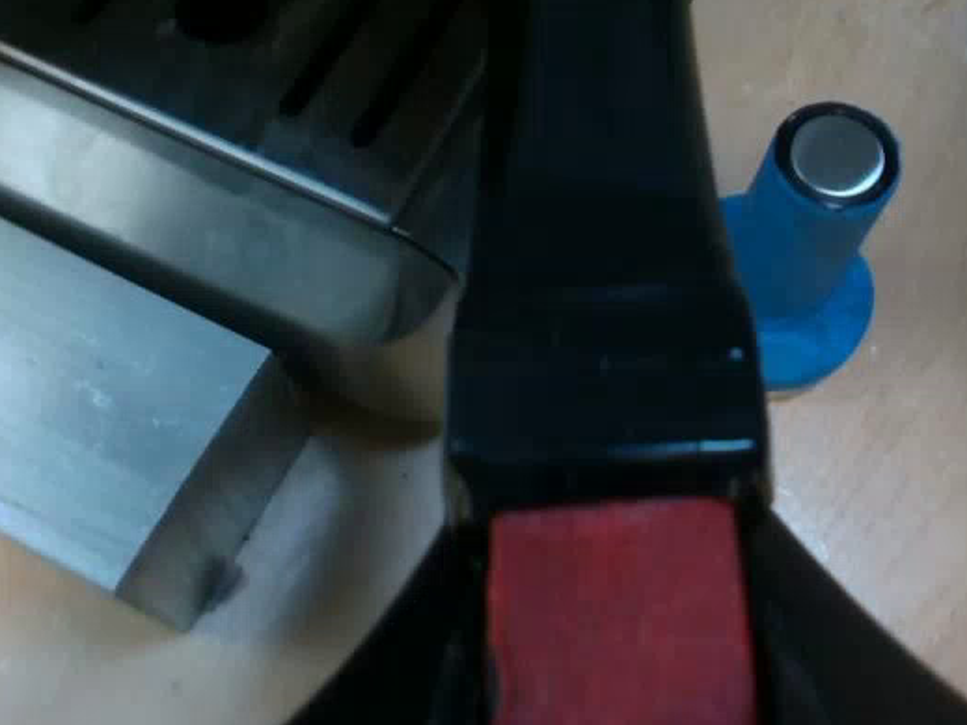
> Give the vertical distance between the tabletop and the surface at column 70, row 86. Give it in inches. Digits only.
2.2
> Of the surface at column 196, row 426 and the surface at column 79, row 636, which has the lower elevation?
surface at column 79, row 636
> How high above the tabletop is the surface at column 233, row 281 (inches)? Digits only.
2.0
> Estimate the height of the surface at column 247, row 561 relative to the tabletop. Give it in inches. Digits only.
0.0
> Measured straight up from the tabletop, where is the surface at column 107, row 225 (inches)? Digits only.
2.0
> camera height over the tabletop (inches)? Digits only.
9.9
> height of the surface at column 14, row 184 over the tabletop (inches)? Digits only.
2.1
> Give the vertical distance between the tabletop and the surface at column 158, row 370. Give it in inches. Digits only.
2.0
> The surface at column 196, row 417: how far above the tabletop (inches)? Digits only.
2.0
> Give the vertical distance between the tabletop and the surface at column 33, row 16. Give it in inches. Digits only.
2.3
